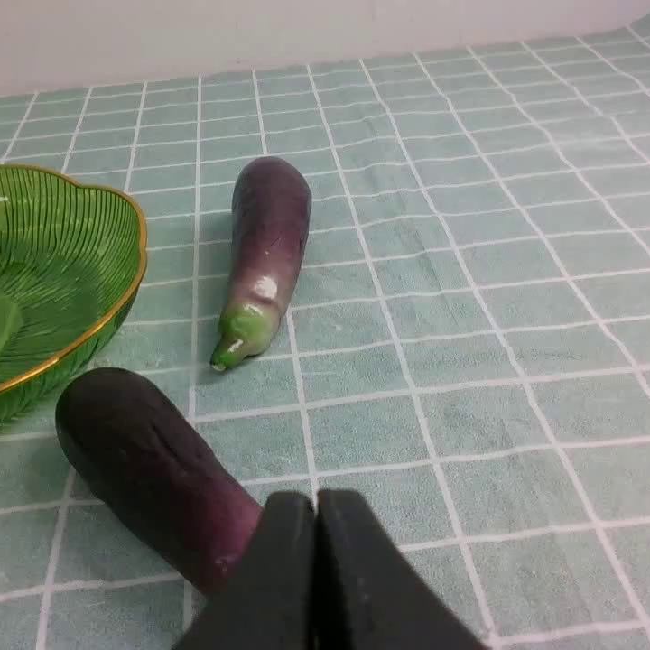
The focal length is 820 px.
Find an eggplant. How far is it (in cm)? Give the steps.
Pixel: (273, 192)
Edges: (231, 262), (299, 271)
Apparent size = √((299 - 231)² + (271 - 262)²) = 69 px
Physical size ≈ 3.4 cm
Distance from the camera = focal length · physical size / apparent size = 820 · 3.4 / 69 = 40.4 cm
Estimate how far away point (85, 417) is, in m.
0.306
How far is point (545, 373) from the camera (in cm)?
36.2
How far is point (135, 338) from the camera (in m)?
0.408
